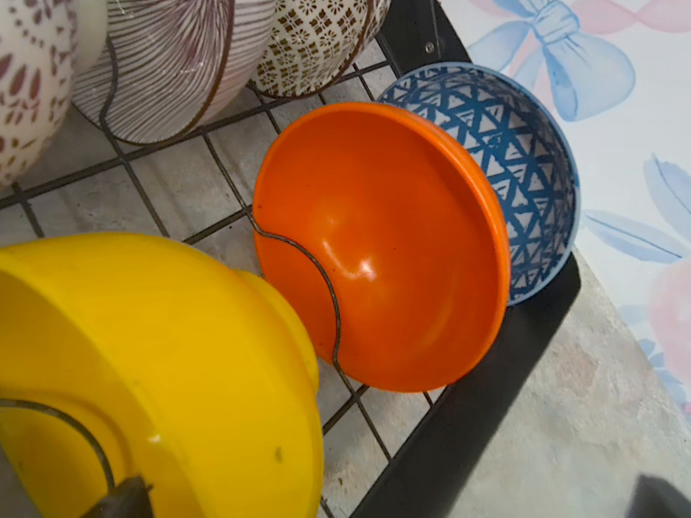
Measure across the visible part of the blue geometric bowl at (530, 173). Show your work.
Actual size ≈ 10.4 cm
Edge pixels: (436, 63), (565, 263)
Size in the image = √((565 - 436)² + (263 - 63)²) = 238 px
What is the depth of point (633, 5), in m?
0.338
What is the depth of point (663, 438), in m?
0.428
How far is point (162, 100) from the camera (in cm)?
19.8
